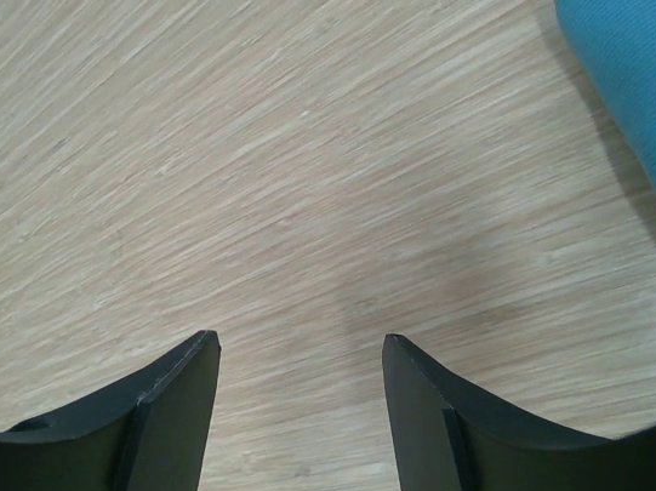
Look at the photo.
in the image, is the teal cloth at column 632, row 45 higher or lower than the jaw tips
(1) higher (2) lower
1
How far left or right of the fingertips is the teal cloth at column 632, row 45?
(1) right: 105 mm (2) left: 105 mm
1
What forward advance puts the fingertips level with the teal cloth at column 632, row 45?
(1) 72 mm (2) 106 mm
1
